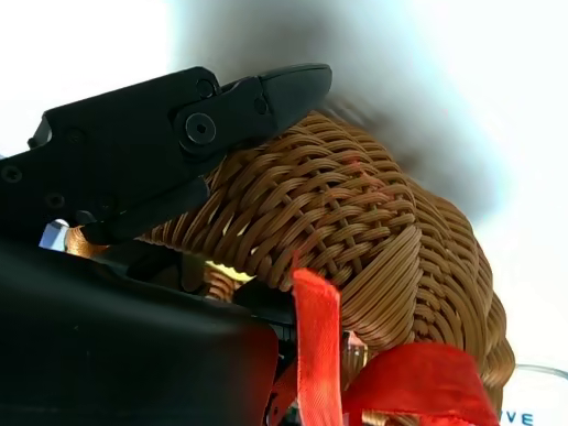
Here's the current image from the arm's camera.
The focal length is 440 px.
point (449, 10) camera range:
5.4 in
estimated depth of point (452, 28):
5.6 in
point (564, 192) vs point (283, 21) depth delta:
2.0 in
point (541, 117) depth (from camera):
6.6 in
